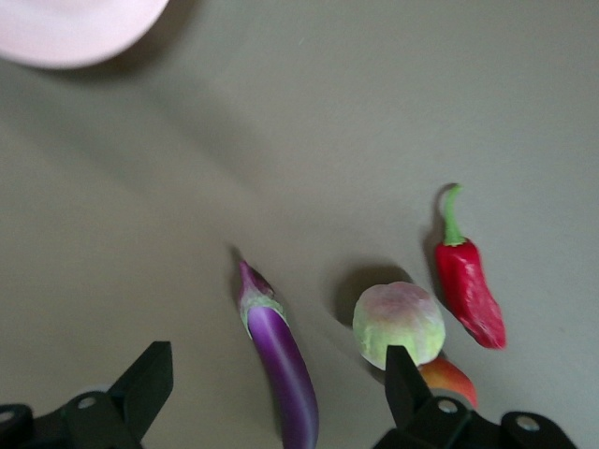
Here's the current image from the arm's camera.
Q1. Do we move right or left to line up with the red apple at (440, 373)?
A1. Right

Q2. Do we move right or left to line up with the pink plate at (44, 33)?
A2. Left

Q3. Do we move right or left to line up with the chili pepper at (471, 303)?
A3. Right

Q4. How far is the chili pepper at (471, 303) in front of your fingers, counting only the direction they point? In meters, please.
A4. 0.155 m

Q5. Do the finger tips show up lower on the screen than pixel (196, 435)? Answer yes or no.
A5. No

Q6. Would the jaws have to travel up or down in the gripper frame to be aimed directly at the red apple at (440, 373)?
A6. Down

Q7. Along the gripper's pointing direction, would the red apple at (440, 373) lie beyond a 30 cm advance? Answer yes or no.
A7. No

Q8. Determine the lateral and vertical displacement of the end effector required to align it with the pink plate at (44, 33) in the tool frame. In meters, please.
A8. Left: 0.169 m; up: 0.190 m

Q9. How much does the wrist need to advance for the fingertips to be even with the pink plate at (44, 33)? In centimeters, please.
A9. 10.3 cm

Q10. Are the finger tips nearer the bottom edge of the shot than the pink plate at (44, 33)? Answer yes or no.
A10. Yes

